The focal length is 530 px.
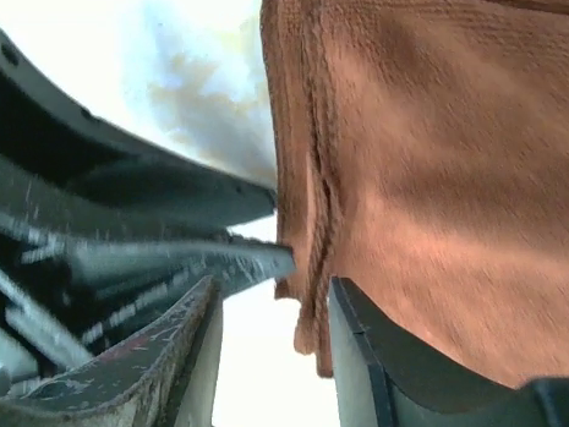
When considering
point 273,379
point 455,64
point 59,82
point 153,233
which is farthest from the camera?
point 273,379

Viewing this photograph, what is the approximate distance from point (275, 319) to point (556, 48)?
7.45 inches

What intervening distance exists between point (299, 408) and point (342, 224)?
0.165 meters

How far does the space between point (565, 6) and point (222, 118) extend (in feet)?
0.426

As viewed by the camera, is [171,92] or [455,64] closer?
[455,64]

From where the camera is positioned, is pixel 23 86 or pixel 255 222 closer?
pixel 23 86

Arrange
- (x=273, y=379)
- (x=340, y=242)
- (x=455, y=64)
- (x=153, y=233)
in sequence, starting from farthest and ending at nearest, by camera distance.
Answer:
(x=273, y=379) → (x=340, y=242) → (x=153, y=233) → (x=455, y=64)

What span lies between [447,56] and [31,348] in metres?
0.153

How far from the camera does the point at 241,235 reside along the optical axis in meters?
0.188

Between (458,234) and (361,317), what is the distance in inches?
2.99

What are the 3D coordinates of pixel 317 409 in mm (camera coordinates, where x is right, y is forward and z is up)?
(19, 304, -113)

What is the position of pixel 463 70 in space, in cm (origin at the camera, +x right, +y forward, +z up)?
(5.0, 14.8, 4.0)

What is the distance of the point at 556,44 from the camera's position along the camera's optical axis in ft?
0.433

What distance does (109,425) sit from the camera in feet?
0.177

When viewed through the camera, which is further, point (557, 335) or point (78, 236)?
point (557, 335)

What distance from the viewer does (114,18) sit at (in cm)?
21.8

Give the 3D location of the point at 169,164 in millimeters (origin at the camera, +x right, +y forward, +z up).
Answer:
(-42, 194, 18)

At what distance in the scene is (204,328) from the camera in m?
0.113

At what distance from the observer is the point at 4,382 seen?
174 millimetres

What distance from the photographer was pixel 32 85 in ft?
0.559

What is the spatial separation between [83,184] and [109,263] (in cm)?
4.2

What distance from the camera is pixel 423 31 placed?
0.485ft

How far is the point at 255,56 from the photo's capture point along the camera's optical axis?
19.0 centimetres
